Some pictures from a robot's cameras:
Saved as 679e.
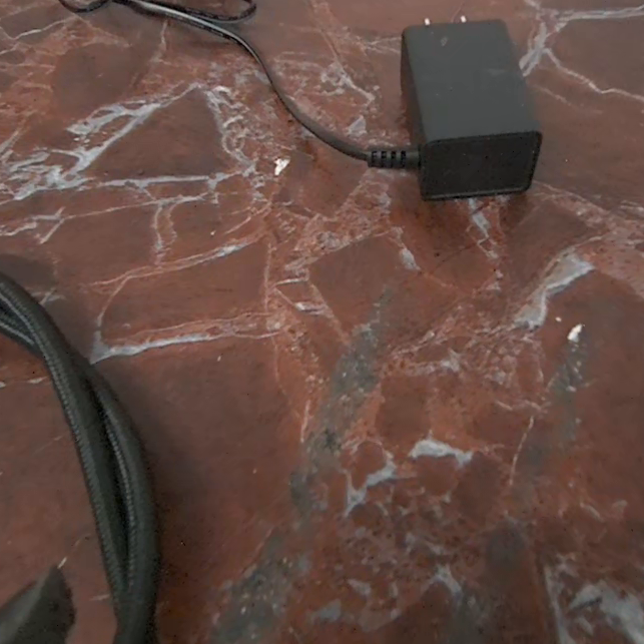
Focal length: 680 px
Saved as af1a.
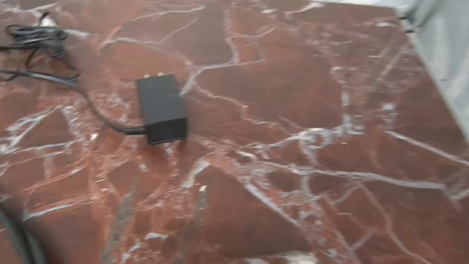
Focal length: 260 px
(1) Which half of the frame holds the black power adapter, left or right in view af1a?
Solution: left
